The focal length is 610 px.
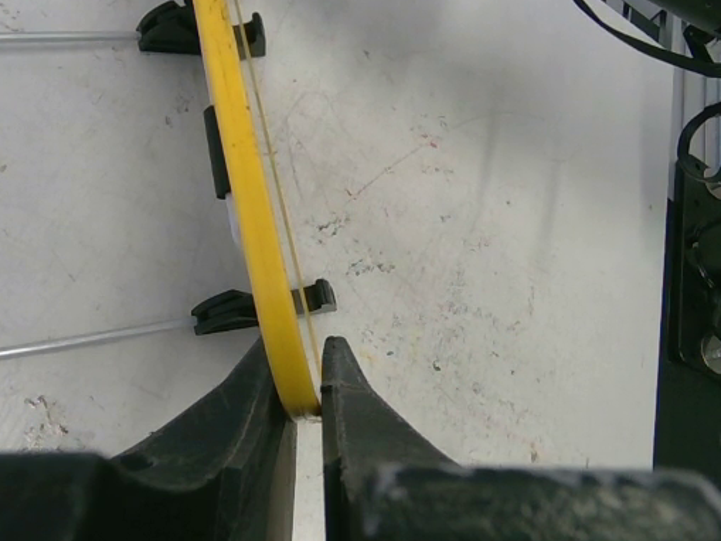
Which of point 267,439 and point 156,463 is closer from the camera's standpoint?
point 156,463

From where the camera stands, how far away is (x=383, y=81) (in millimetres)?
409

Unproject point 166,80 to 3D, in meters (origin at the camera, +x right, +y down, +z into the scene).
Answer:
(-0.107, -0.104, 0.331)

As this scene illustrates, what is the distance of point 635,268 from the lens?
1.545ft

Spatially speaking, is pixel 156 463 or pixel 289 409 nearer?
pixel 156 463

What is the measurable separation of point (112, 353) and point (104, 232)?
59 mm

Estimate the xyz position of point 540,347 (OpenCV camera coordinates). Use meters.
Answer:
(0.115, 0.050, 0.400)

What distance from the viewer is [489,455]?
354mm

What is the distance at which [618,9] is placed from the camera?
0.615m

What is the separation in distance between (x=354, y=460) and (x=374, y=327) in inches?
10.54

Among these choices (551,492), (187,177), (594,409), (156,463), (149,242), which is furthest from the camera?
(594,409)

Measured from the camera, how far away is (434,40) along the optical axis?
0.446 metres

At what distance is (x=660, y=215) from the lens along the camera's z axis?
0.508 meters

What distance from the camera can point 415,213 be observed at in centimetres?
38.6

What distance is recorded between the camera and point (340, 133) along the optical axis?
1.238 ft

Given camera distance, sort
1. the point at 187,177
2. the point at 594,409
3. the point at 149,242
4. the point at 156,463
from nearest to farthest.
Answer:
the point at 156,463, the point at 149,242, the point at 187,177, the point at 594,409

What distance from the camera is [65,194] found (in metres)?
0.286

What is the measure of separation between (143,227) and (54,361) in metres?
0.077

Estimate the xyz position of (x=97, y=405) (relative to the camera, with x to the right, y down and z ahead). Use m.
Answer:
(-0.116, 0.060, 0.263)

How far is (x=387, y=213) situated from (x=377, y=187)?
17mm

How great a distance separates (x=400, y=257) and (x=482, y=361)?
8.0 cm

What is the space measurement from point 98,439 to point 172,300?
2.83 inches

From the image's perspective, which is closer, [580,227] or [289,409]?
[289,409]
